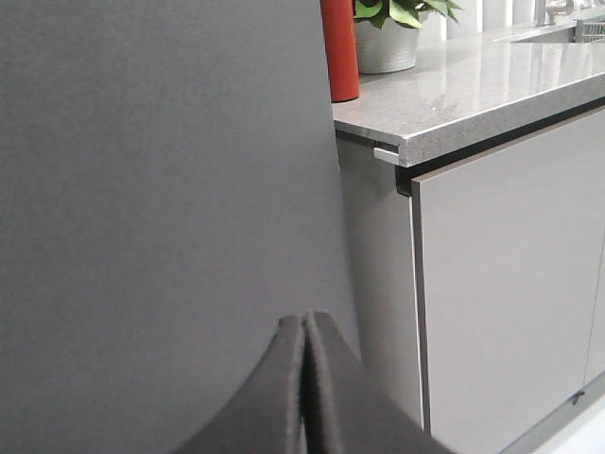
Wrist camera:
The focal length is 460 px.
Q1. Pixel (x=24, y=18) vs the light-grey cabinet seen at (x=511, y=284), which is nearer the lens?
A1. pixel (x=24, y=18)

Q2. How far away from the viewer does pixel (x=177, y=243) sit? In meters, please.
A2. 0.504 meters

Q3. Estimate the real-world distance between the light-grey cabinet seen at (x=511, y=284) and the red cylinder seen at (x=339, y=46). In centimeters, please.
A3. 51.9 centimeters

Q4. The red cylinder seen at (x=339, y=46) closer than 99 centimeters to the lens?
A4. yes

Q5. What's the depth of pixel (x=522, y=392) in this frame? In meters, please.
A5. 0.975 meters

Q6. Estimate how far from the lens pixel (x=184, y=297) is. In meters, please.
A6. 0.527 meters

